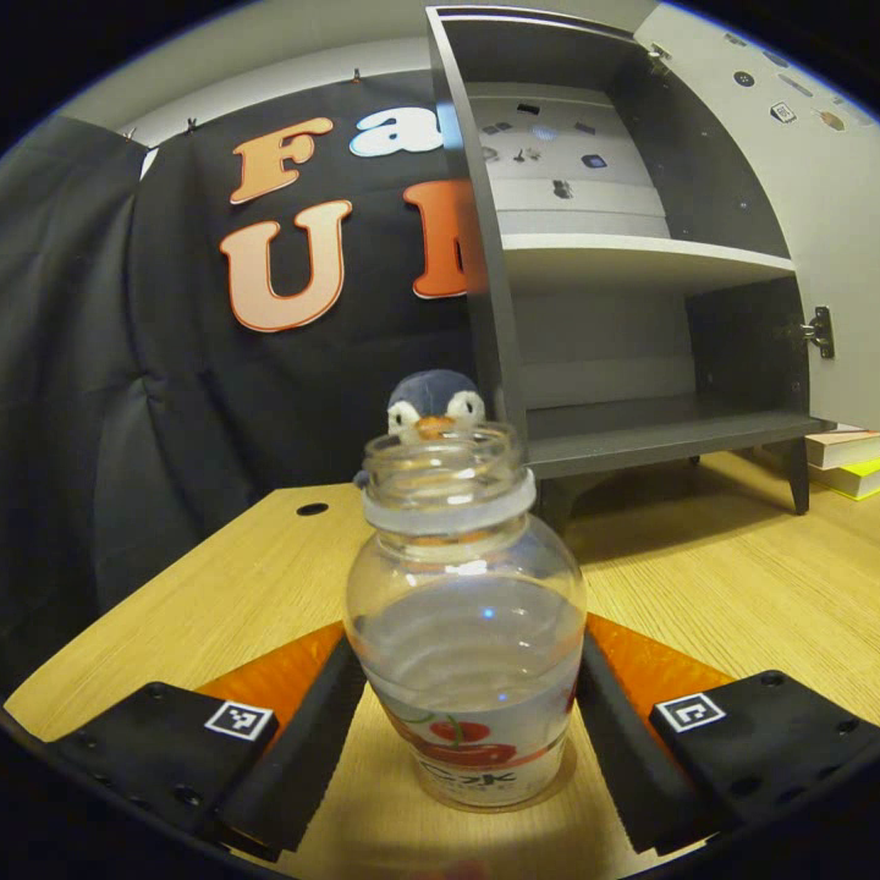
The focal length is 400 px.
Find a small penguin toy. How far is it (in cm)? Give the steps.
Location: (434, 401)
Endpoints: (388, 417), (477, 388)
Apparent size = sqrt((477 - 388)^2 + (417 - 388)^2) = 94 px
Actual size: about 9.6 cm
Depth = focal length * actual size / apparent size = 400 * 9.6 / 94 = 40.9 cm
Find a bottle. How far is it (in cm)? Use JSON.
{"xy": [466, 619], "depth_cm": 8.6}
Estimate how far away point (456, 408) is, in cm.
38.5
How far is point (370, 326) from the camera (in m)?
0.718
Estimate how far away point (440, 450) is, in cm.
9.3
